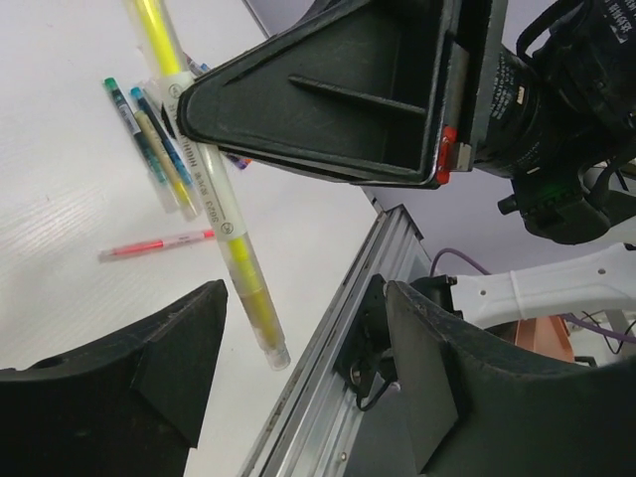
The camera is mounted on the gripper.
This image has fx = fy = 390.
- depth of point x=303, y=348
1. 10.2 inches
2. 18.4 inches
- 2
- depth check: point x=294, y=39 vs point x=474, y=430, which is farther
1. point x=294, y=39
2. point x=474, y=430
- 1
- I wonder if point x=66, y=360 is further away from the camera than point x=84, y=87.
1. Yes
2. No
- 2
